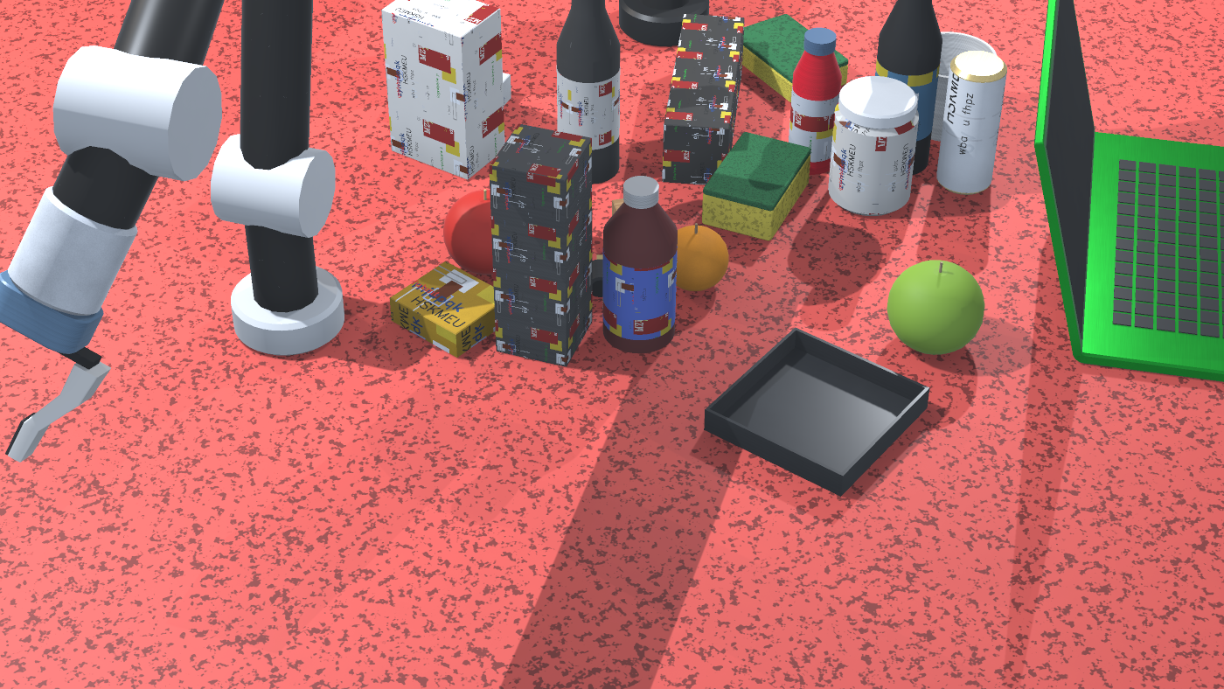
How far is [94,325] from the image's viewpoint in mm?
1402

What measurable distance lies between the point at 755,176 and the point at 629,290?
246 millimetres

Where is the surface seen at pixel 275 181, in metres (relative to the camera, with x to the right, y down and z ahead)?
(-0.278, -0.135, 1.756)

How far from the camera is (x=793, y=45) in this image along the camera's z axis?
7.235 feet

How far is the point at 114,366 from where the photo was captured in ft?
6.042

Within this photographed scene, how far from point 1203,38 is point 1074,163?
1.489ft

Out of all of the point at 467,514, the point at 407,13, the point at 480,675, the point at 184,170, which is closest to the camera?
the point at 184,170

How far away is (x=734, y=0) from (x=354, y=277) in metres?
0.627

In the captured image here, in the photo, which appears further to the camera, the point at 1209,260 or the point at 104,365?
the point at 1209,260

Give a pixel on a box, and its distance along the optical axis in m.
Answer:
(445, 82), 2.007 m

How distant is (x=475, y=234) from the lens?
1.898 m

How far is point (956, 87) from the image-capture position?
198.0 cm

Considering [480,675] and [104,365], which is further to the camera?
[480,675]

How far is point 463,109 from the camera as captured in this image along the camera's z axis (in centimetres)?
201.3

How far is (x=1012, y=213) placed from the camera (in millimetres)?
2025

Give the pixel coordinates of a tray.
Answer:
(817, 410)

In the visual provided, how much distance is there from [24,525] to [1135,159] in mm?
1102

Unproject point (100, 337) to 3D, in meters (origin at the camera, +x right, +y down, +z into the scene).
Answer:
(-0.451, -0.007, 1.873)

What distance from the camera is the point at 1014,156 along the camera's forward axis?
6.893ft
